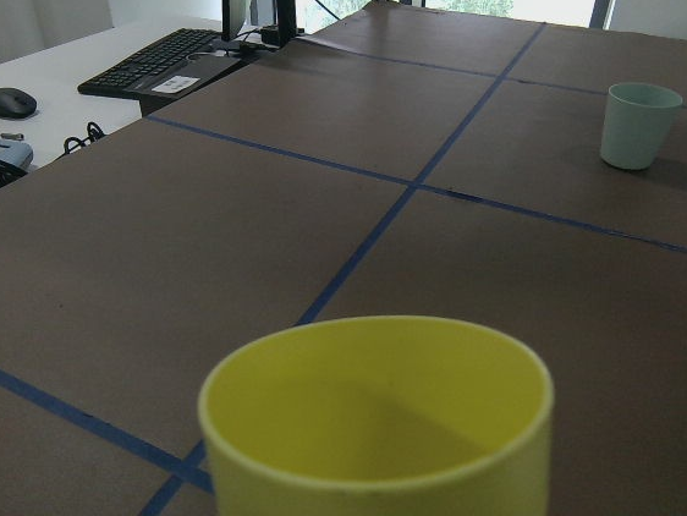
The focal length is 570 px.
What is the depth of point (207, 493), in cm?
33.2
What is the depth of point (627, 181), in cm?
64.7
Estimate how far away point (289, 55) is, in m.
1.01
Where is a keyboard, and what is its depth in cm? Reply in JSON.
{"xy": [148, 66], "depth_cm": 116.2}
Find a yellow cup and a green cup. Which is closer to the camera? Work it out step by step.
Yellow cup: at (374, 415), depth ≈ 16.1 cm
Green cup: at (639, 115), depth ≈ 62.2 cm
Comparison: 16.1 < 62.2
Answer: yellow cup
